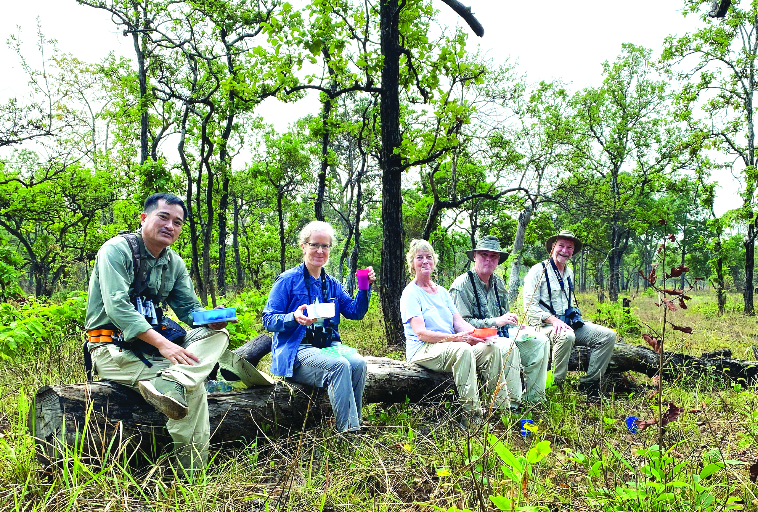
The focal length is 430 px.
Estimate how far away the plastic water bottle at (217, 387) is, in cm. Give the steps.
Edge pixels: (204, 387), (233, 386)
True span: about 23.9 cm
Span in the image = sqrt((233 - 204)^2 + (387 - 386)^2) = 29 px
Distance from the camera = focal length * true span / span in the image = 430 * 23.9 / 29 = 354.4 cm
